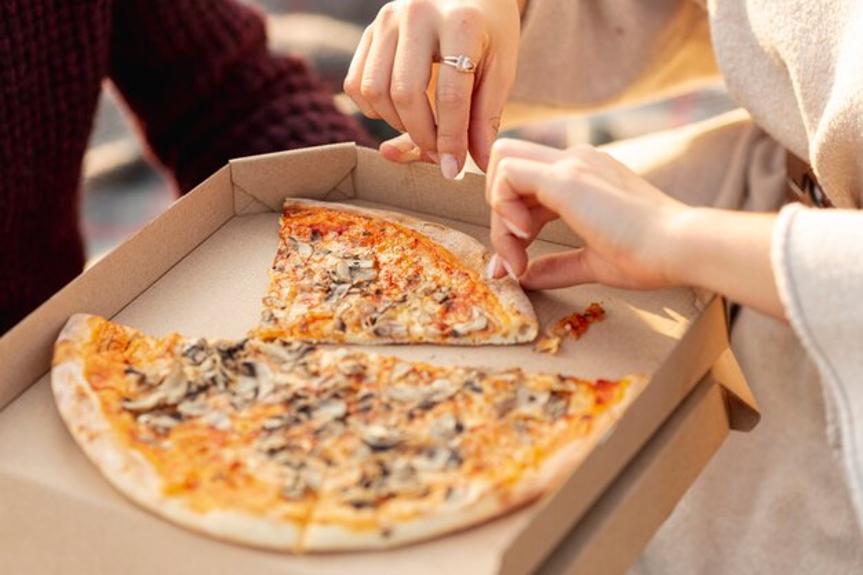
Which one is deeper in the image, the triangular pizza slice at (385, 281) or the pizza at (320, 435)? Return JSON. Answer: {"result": "triangular pizza slice"}
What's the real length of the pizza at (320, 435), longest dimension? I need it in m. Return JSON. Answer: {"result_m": 0.264}
